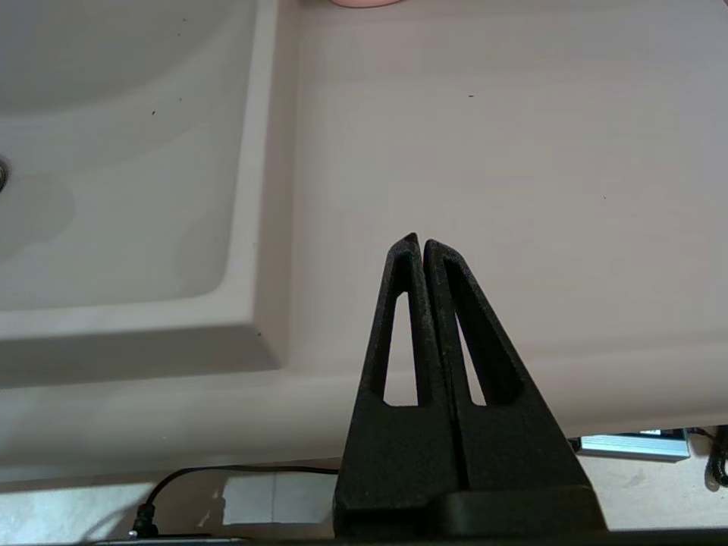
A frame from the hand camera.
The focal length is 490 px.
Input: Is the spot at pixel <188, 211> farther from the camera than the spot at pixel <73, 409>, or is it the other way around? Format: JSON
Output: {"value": "spot at pixel <188, 211>"}
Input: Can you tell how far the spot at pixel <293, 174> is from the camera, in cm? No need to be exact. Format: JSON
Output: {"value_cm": 33}
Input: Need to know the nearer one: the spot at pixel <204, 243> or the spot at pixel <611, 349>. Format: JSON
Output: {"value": "spot at pixel <611, 349>"}
